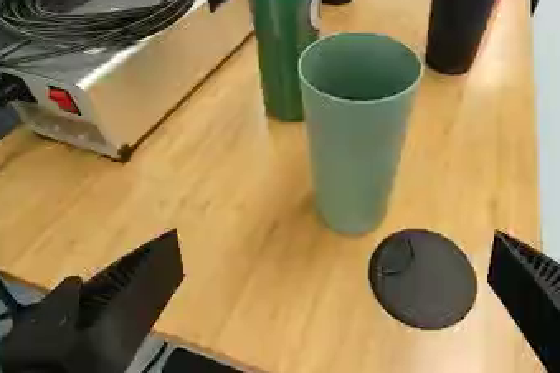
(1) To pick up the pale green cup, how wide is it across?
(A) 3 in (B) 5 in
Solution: A
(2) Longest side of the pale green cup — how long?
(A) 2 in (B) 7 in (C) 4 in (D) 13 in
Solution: B
